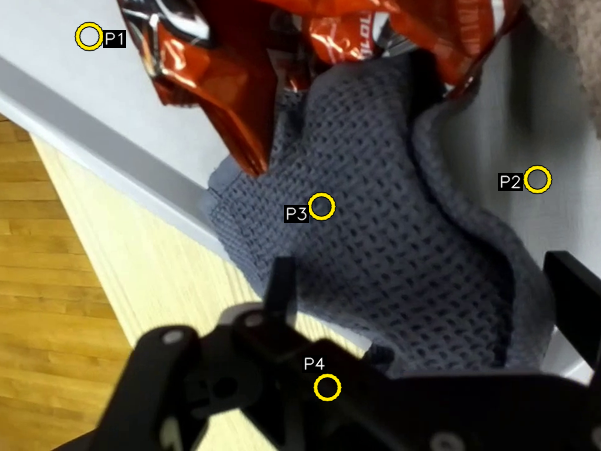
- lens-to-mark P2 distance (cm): 17.9
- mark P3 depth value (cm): 14.2
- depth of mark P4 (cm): 8.4
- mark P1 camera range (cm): 22.7
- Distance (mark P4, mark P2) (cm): 14.0
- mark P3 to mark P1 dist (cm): 16.1
